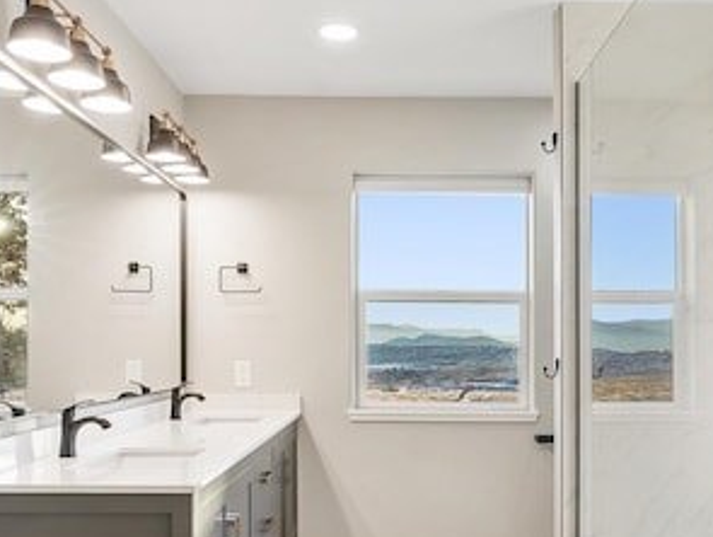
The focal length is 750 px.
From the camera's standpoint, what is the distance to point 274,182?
389cm

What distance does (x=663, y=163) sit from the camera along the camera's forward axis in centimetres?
198

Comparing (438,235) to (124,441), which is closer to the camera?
(124,441)

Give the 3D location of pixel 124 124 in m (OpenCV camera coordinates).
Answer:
(-0.92, -0.56, 3.15)

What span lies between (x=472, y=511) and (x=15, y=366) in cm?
236

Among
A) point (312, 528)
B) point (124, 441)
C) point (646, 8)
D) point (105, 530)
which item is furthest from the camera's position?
point (312, 528)

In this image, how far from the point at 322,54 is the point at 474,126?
3.07 feet

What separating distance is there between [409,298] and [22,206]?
2.09 meters

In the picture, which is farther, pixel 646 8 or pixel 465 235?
pixel 465 235

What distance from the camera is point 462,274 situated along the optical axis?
3891 millimetres

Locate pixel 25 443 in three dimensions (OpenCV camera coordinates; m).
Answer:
(-0.94, 0.51, 2.17)

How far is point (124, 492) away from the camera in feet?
5.93

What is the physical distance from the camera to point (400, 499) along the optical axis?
145 inches

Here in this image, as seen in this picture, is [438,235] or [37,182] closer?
[37,182]

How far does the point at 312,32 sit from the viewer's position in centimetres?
313

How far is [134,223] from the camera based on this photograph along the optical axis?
321 cm

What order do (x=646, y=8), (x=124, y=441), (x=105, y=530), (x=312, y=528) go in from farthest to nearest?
(x=312, y=528) > (x=124, y=441) > (x=646, y=8) > (x=105, y=530)

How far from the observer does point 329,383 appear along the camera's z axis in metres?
3.77

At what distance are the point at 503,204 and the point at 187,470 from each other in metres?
2.42

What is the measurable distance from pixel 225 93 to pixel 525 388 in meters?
2.13

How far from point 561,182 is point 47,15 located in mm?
1775

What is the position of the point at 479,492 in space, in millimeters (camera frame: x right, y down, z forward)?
(624, 1132, 3678)

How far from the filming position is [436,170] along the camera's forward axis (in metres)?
3.87
